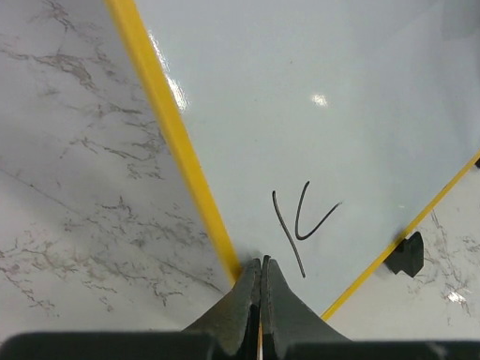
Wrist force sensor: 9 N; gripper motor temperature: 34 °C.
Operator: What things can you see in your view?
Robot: I can see a white board with a yellow edge, dark strokes on it, a small black object beside it, a marbled white surface and my dark gripper.
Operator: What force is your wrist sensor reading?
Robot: My wrist force sensor reads 9 N.
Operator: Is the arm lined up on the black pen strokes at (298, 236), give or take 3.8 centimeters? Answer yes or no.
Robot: yes
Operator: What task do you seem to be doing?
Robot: Possibly drawing on or wiping a whiteboard.
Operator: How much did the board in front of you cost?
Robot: Can't tell from the photo.
